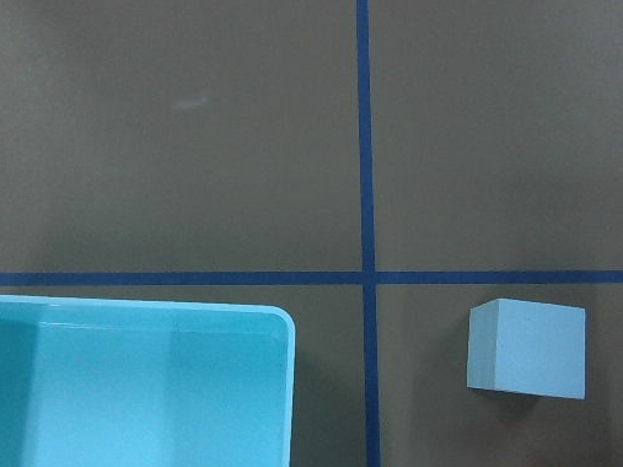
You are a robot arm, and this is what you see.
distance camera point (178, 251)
44 cm
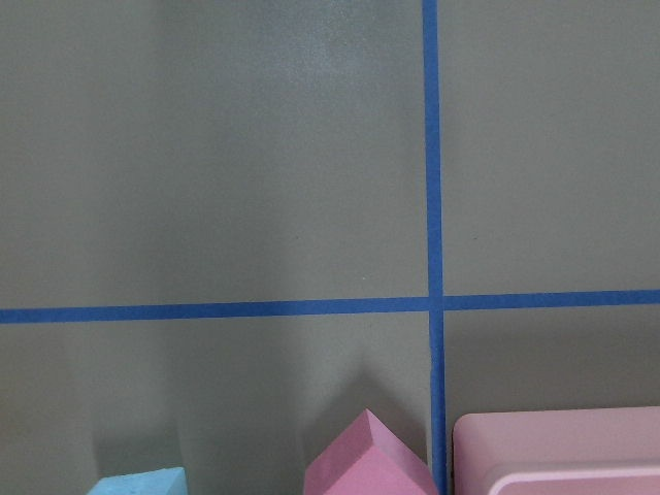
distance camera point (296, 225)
33 cm
